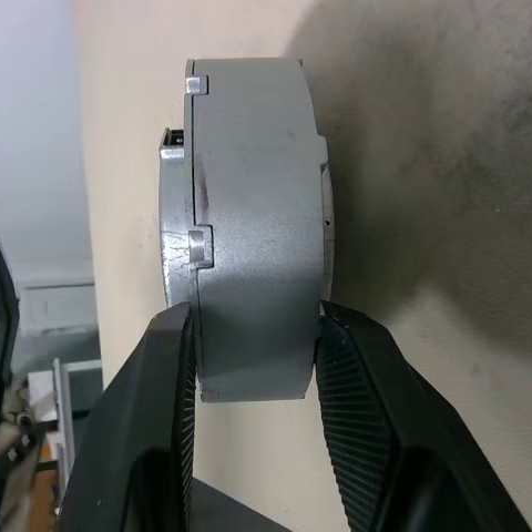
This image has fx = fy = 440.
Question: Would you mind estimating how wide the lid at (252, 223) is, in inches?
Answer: Roughly 1.4 inches

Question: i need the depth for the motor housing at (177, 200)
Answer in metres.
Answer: Roughly 0.091 metres

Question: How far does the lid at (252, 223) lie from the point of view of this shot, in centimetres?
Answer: Roughly 8.5 centimetres

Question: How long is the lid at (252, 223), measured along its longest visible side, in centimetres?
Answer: Roughly 7.9 centimetres

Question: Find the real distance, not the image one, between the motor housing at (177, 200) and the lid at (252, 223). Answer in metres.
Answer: Roughly 0.017 metres

